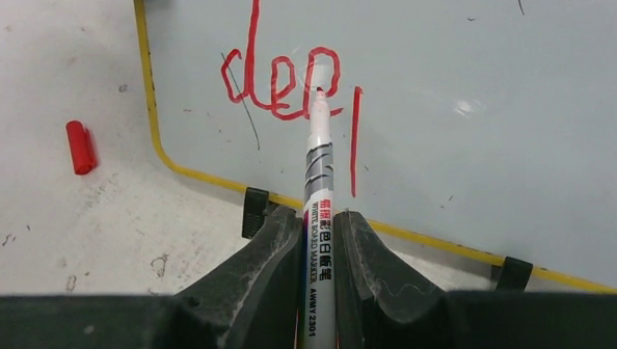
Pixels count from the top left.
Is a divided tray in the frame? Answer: no
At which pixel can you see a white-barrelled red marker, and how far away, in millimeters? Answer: (318, 175), 155mm
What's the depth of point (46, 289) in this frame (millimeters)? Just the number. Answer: 295
